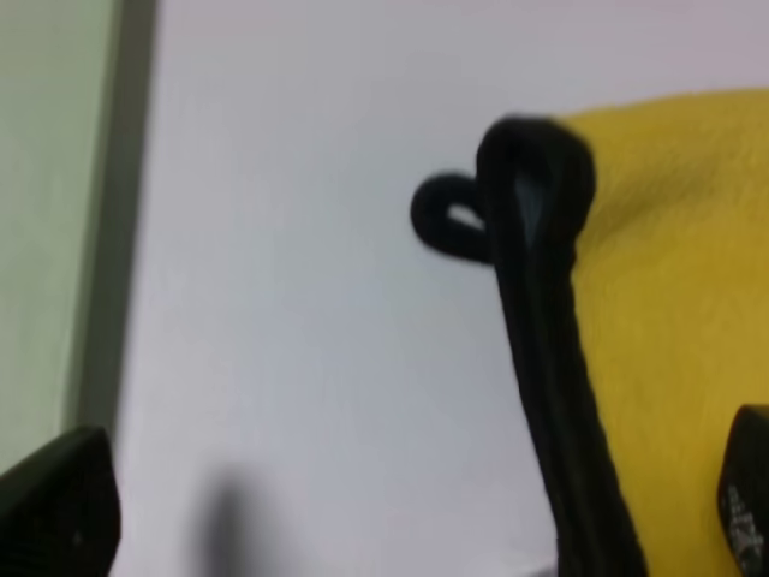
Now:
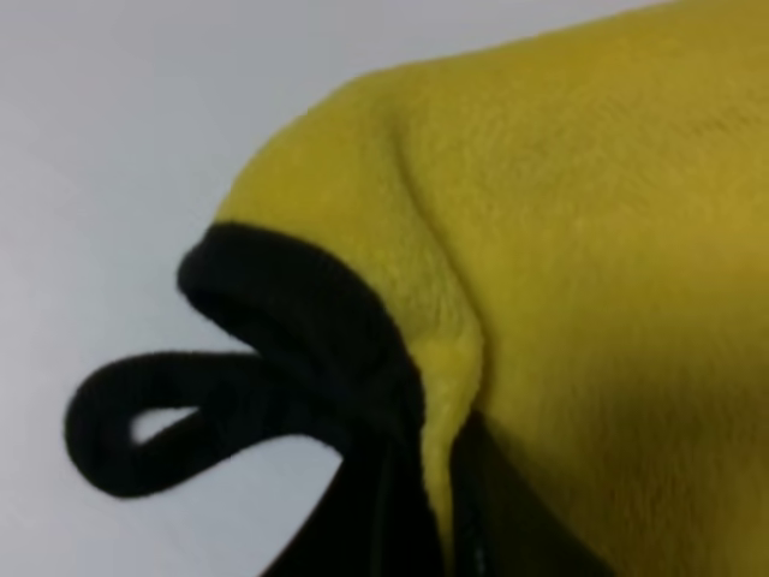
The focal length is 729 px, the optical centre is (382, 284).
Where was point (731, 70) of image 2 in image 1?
out of view
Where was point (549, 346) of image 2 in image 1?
out of view
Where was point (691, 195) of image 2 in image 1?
out of view
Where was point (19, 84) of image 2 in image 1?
[441, 153]
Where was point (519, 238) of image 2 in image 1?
out of view
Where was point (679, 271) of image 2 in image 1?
out of view
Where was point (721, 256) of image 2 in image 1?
out of view
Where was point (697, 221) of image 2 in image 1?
out of view
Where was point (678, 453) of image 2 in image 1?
out of view
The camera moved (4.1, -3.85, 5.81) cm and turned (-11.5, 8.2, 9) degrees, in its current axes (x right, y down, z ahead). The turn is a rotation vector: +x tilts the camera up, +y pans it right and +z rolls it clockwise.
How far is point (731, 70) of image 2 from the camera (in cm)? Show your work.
In image 1: out of view, so can't triangulate
Estimated depth: about 11.7 cm
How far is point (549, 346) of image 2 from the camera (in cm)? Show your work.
In image 1: out of view, so can't triangulate
Estimated depth: about 11.5 cm
